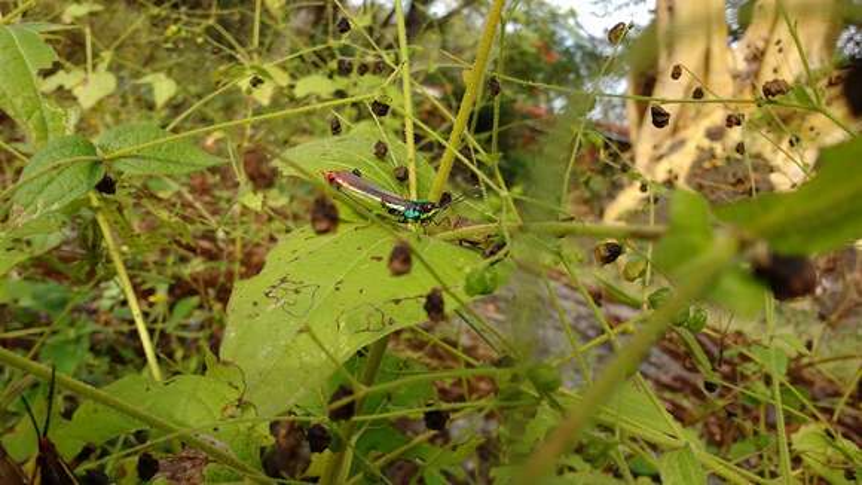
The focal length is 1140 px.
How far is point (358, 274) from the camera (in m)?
0.308
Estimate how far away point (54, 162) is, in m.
0.335
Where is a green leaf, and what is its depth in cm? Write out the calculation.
Pixel: (326, 305)
Edges: (225, 359), (445, 243)
Size in pixels = sqrt((445 - 225)^2 + (359 - 243)^2) = 249 px
Physical size: about 6.6 cm
Depth = focal length * physical size / size in pixels = 1140 * 6.6 / 249 = 30.2 cm
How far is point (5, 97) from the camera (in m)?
0.378
